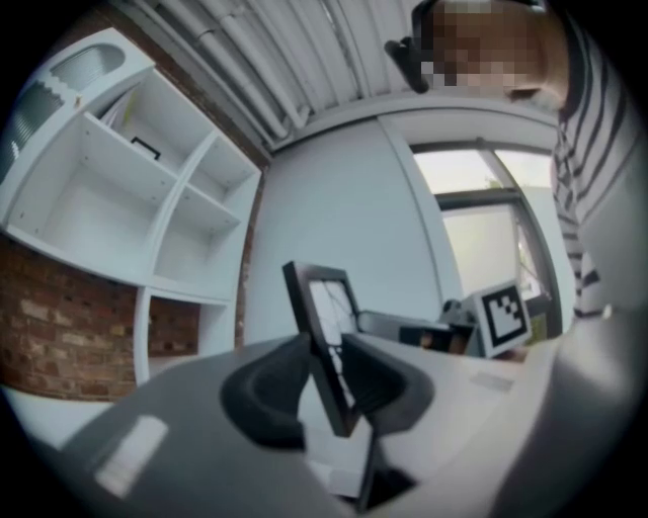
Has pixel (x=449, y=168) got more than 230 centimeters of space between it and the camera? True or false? false
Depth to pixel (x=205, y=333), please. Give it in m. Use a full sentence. Seen from the camera, pixel (x=205, y=333) lies at a depth of 0.486 meters.
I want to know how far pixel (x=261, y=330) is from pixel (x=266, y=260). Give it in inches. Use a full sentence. The vector from pixel (x=261, y=330) to pixel (x=266, y=260) has a length of 16.3 inches.
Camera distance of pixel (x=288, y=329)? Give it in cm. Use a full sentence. Pixel (x=288, y=329) has a depth from the camera of 72.8 centimeters.
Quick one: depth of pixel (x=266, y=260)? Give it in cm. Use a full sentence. The range from the camera to pixel (x=266, y=260) is 91.4 centimeters.
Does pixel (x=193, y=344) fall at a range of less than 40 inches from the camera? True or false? true
